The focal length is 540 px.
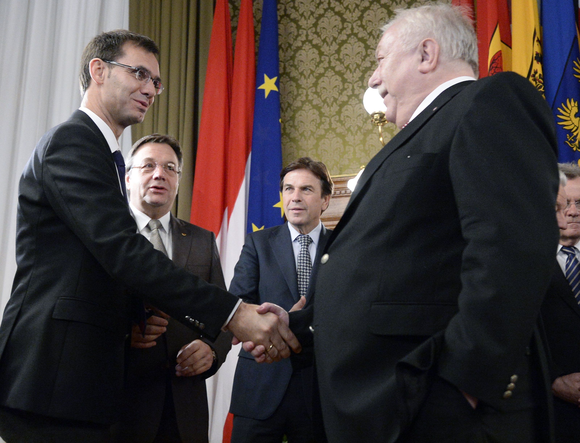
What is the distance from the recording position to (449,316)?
1.21 m

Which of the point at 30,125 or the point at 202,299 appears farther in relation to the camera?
the point at 30,125

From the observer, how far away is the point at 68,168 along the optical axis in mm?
1672

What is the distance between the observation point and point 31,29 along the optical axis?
4773mm

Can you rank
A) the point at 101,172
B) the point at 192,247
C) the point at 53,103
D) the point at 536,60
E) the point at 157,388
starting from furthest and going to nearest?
the point at 53,103 > the point at 536,60 > the point at 192,247 > the point at 157,388 > the point at 101,172

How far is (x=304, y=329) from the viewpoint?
2.15 meters

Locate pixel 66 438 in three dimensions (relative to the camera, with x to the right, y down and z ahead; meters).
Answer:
(-0.62, 0.60, 1.50)

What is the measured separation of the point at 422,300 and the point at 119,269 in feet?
3.10

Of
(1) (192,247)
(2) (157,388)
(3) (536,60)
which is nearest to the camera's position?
(2) (157,388)

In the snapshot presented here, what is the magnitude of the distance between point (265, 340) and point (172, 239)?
861mm

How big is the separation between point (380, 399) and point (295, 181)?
7.03 ft

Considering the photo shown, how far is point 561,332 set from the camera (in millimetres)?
2174

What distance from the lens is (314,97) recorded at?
4938mm

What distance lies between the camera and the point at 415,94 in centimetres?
161

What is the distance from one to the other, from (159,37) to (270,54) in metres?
1.04

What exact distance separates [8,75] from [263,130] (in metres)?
2.26

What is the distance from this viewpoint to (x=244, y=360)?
2.69 m

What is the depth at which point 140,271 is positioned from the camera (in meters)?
1.73

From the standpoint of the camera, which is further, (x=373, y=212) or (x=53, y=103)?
(x=53, y=103)

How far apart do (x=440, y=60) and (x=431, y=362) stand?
91 centimetres

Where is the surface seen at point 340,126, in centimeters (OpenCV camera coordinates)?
(45, -85, 485)

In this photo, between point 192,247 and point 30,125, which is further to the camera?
point 30,125

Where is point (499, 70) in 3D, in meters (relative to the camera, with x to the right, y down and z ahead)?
(1.49, -1.07, 3.85)
